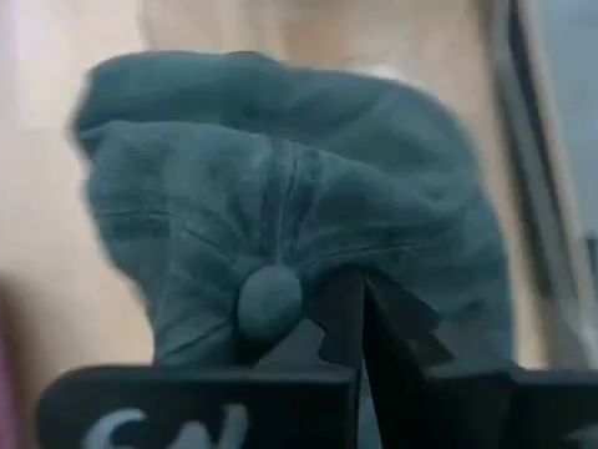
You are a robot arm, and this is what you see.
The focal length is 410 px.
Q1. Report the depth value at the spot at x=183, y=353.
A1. 9.2 centimeters

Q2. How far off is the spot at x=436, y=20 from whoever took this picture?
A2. 29.9 centimeters

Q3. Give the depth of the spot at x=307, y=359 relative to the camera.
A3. 6.1 centimeters

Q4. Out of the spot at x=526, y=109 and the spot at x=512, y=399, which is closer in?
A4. The spot at x=512, y=399

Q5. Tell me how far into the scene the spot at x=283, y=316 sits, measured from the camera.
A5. 9.5 centimeters

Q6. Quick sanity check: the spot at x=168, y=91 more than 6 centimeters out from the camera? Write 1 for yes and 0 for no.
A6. 1

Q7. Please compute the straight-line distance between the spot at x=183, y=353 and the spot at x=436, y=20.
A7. 30.5 centimeters

